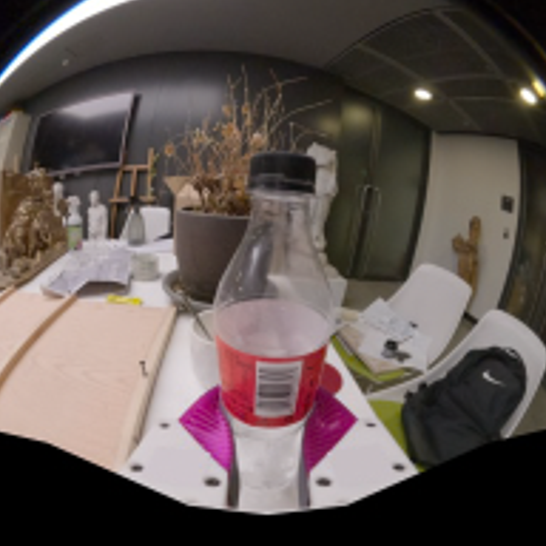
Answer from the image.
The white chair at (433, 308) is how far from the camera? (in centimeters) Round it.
Close to 98 centimeters.
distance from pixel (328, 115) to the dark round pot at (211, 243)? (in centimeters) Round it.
approx 283 centimeters
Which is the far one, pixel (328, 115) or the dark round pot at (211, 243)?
Looks like pixel (328, 115).
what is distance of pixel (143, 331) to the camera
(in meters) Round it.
It's 0.39 meters away.
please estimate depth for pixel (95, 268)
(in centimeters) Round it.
Roughly 60 centimeters from the viewpoint.
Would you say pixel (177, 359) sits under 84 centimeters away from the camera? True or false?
True.
